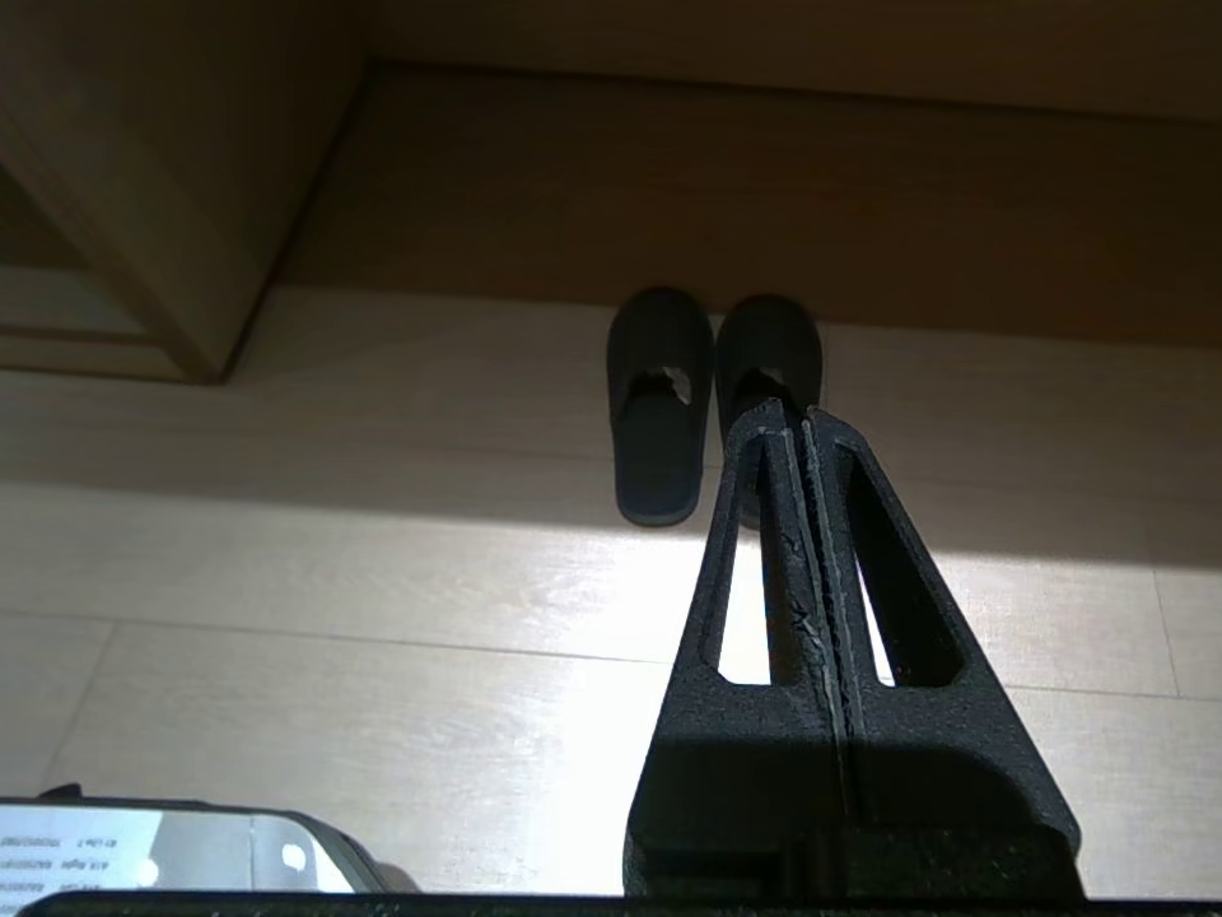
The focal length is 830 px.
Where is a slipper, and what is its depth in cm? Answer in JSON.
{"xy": [657, 354], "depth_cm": 81.1}
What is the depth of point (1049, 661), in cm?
71.4
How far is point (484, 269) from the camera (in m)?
0.914
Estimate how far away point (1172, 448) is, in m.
0.824
